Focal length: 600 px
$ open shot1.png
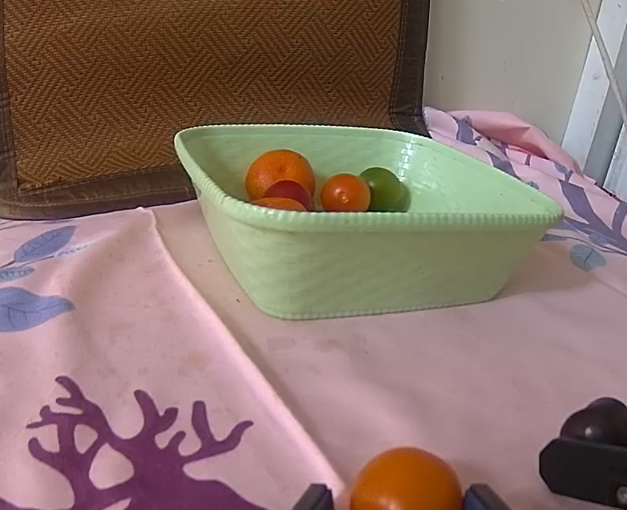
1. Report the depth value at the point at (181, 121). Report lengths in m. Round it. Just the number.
0.46
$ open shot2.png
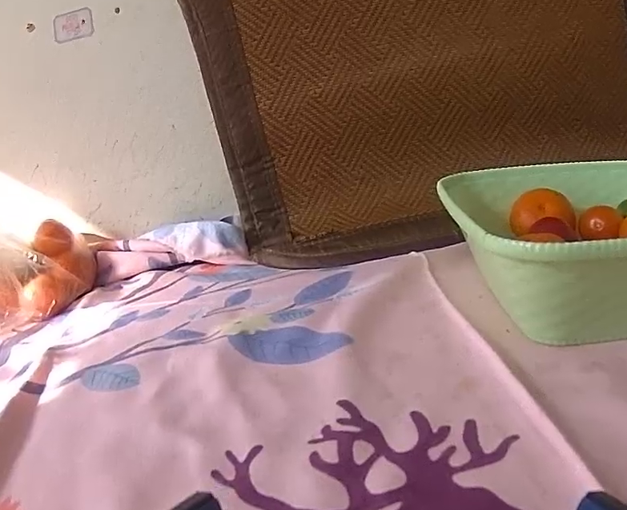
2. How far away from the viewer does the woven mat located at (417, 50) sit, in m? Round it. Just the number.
0.46
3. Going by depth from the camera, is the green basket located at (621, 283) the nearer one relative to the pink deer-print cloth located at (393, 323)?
yep
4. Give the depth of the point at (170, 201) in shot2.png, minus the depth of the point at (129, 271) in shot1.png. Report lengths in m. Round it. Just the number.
0.22
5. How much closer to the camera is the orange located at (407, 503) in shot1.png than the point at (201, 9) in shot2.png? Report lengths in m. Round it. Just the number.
0.30
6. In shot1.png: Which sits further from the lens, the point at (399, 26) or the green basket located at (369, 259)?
point at (399, 26)
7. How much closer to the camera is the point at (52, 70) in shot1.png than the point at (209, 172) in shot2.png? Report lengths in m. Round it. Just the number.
0.10
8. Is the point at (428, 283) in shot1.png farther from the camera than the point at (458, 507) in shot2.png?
yep
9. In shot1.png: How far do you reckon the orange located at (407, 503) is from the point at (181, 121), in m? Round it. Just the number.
0.38
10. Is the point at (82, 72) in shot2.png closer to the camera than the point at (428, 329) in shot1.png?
nope
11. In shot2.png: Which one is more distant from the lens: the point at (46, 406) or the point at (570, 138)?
point at (570, 138)
